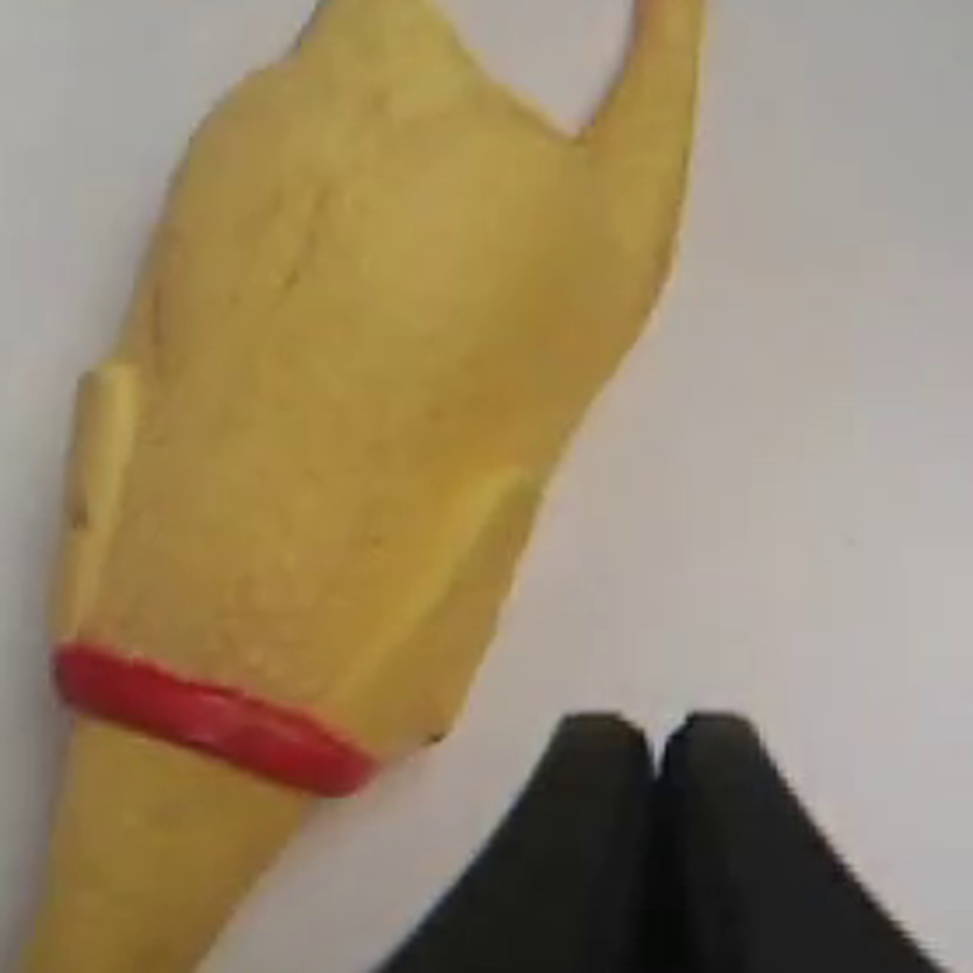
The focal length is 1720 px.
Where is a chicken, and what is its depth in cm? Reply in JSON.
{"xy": [400, 274], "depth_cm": 26.9}
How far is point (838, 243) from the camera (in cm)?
35.2
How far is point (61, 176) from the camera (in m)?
0.349
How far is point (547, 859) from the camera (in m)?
0.093
